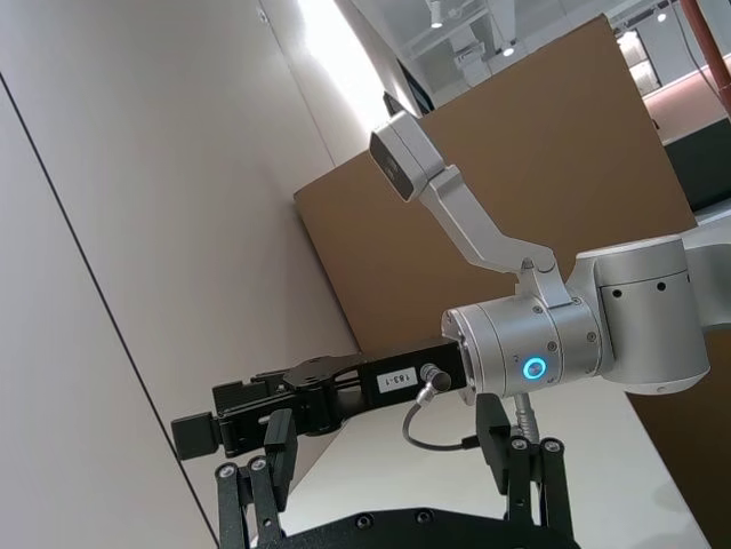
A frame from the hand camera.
Prompt: Does the surface at (65,239) lie farther from the camera than the brown board located at (514,184)?
Response: no

Prompt: Does the surface at (329,154) lie farther from the camera than the surface at (50,158)?
Response: yes

Prompt: Does the surface at (399,251) lie farther from the camera than the surface at (70,118)?
Response: yes

